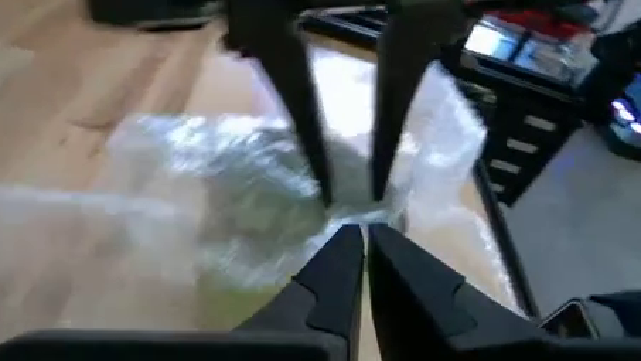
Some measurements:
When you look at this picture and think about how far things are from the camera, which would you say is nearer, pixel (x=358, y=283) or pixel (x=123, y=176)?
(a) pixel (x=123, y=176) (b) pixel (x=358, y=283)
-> b
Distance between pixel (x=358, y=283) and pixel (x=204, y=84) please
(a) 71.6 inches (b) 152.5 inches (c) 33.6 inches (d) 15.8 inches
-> d
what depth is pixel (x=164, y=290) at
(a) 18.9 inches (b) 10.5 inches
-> b
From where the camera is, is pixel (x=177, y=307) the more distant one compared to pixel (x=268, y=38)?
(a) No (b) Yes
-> b
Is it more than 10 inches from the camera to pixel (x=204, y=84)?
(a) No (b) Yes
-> b
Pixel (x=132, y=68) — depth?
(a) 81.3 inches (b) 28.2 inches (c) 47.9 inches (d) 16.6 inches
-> d
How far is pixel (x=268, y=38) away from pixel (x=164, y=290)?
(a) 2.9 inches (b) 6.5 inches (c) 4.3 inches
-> b
